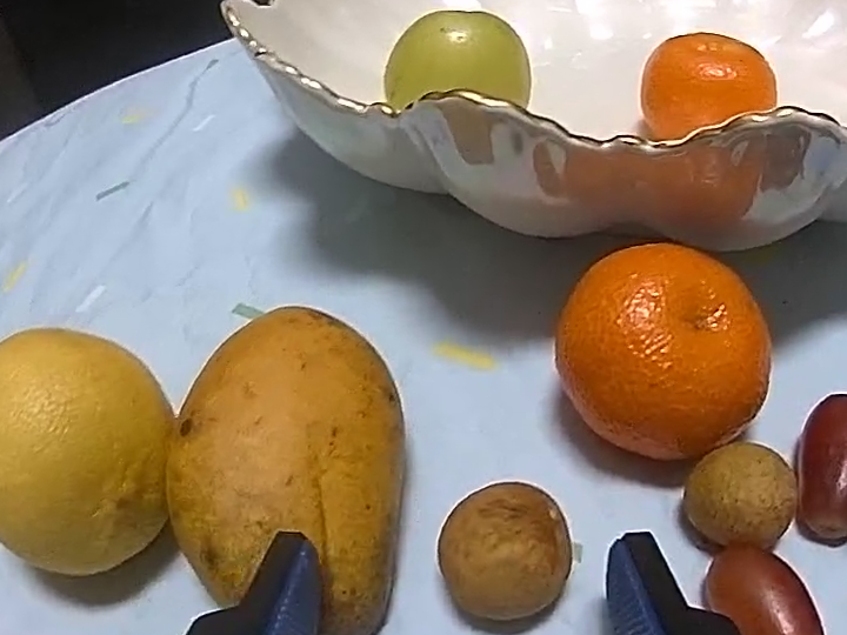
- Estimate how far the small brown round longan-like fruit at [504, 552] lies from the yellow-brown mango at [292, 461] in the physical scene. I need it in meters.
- Approximately 0.042 meters.
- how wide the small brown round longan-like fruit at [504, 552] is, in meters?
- About 0.025 meters across.
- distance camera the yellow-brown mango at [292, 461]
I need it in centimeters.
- 13.1 centimeters.
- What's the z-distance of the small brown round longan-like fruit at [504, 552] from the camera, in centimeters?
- Maybe 12.5 centimeters.
